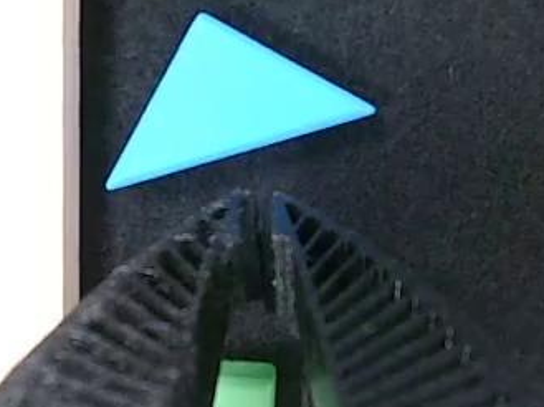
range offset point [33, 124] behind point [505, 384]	45 mm
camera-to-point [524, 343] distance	138 mm
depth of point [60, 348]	99 mm
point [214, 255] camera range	115 mm
